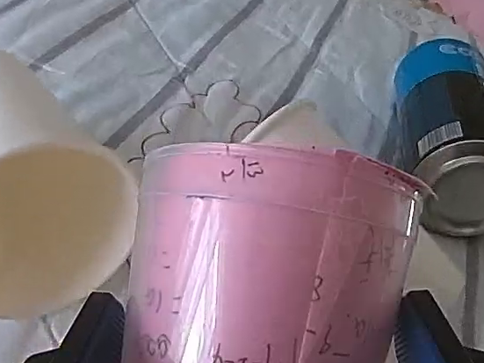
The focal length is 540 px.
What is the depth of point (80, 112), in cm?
25.9
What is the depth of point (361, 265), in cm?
9.5
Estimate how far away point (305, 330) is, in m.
0.090
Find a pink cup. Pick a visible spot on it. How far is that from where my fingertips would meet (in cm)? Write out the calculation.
Where the fingertips would meet: at (255, 303), depth ~ 13.1 cm
Pink cup: at (268, 322), depth ~ 9.0 cm
Ahead = object depth - fingertip depth = 9.0 - 13.1 = -4.1 cm
Right of the fingertips ~ 0.2 cm
Down from the fingertips ~ -0.7 cm
Straight-line distance = sqrt(ahead**2 + right**2 + down**2) = sqrt((-4.1)**2 + 0.2**2 + (-0.7)**2) = 4.2 cm
